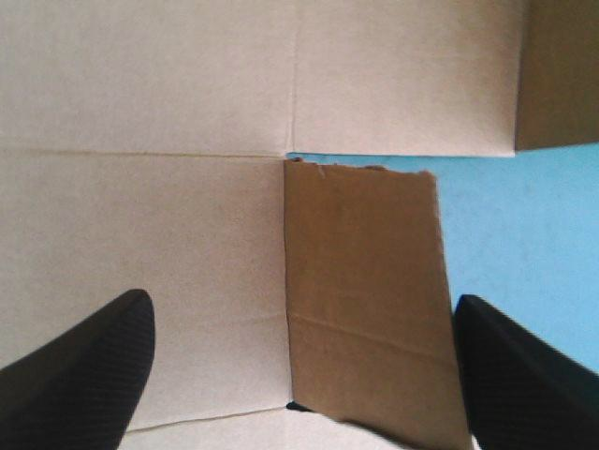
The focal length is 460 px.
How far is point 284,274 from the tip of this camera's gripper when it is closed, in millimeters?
71

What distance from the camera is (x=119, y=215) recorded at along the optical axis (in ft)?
0.557

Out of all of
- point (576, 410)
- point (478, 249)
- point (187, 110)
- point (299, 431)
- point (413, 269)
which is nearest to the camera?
point (576, 410)

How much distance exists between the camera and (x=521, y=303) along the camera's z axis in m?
0.236

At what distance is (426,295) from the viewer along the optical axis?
10.8cm

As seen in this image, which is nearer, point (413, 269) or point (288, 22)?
point (413, 269)

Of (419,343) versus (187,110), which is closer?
(419,343)

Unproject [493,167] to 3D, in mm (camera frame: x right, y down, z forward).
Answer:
(95, -17, 226)

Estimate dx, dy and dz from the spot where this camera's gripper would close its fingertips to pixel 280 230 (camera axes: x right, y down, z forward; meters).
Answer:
(-0.009, -0.021, 0.070)

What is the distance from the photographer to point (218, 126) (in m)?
0.180

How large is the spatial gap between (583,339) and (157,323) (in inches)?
8.79

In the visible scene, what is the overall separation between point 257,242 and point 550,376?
12.3 cm

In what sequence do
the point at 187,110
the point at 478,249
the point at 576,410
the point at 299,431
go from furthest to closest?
the point at 478,249 → the point at 299,431 → the point at 187,110 → the point at 576,410

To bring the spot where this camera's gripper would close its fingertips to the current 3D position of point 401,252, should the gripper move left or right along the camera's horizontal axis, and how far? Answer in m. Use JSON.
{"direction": "right", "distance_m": 0.024}

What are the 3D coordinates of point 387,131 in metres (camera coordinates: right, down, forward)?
(0.040, -0.032, 0.206)

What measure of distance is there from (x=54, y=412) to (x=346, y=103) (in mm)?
157

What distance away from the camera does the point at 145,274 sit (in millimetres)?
174

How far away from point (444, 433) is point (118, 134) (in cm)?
13.9

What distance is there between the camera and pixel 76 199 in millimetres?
165

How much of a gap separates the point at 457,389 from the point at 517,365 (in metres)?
0.020

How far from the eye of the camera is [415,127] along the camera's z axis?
0.691ft

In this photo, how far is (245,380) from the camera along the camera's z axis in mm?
189

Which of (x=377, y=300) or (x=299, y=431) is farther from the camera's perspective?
(x=299, y=431)

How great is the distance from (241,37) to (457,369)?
14.0 centimetres

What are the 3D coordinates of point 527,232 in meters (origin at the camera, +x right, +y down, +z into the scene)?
(0.116, 0.015, 0.235)

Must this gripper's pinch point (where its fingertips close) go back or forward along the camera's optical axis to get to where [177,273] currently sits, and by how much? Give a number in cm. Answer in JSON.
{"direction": "forward", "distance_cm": 5.6}

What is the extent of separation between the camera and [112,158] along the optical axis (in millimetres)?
168
